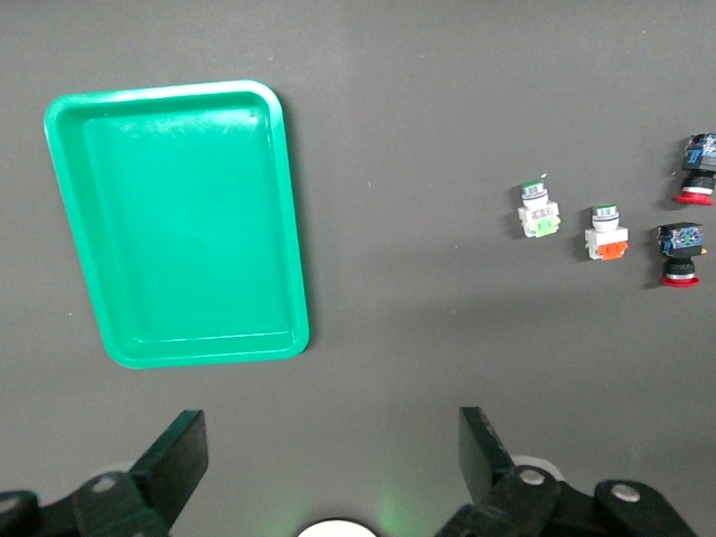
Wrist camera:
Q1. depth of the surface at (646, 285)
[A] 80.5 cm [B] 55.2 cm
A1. B

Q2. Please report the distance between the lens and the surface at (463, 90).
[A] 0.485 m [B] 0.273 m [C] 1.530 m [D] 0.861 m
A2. A

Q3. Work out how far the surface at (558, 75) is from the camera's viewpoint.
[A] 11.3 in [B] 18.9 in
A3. B

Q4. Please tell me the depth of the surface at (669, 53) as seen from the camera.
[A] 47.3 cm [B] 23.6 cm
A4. A

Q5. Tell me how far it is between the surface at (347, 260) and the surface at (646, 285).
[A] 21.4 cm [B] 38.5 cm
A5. B

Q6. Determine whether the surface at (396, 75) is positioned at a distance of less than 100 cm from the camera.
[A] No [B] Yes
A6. B

